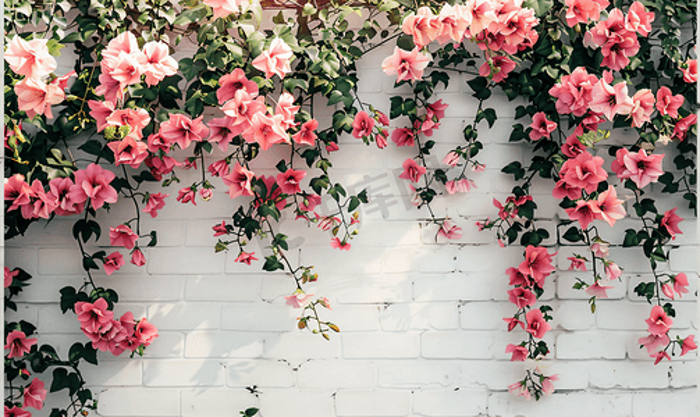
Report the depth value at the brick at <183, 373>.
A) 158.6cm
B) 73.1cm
A)
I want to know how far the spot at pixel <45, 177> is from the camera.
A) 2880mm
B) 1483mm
B)
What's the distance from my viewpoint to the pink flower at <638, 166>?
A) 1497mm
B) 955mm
A)
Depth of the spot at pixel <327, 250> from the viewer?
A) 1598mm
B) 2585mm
A)
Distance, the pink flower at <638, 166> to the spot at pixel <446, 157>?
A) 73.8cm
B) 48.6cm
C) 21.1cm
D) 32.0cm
B)
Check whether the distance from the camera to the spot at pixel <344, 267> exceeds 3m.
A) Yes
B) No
B)
